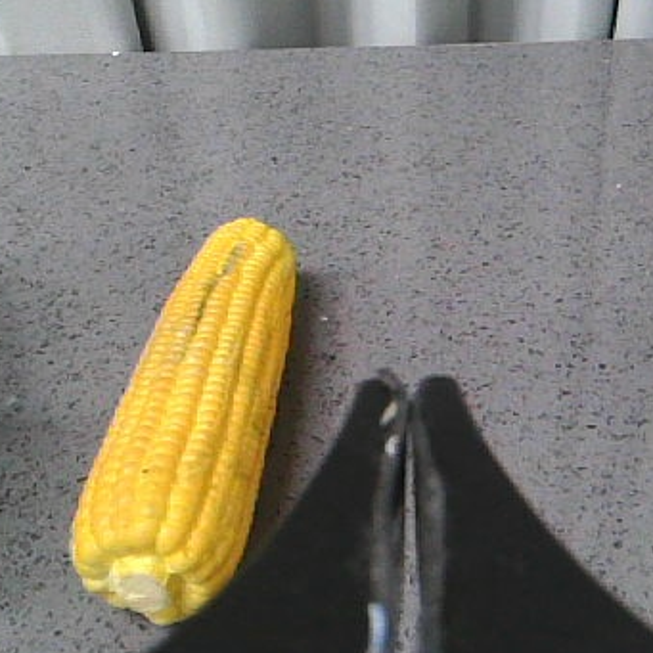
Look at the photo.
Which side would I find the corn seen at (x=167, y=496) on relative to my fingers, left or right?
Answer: I'd say left.
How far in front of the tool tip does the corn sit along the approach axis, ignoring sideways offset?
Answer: That'd be 11.7 cm.
